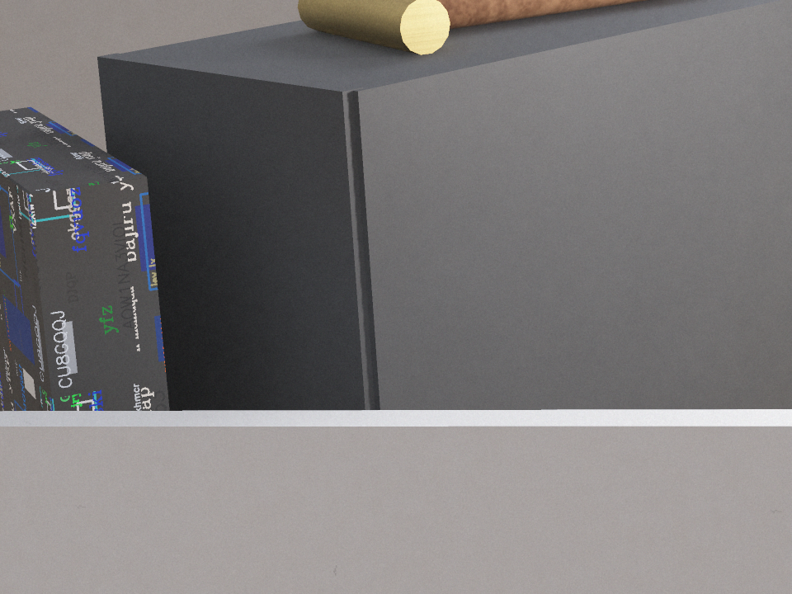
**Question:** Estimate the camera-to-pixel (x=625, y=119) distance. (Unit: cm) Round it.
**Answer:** About 106 centimetres.

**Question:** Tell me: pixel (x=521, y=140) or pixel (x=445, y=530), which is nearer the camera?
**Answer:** Pixel (x=445, y=530).

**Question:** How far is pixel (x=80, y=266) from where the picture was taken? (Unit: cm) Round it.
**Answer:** About 95 centimetres.

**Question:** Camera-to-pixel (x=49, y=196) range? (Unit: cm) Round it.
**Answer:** About 93 centimetres.

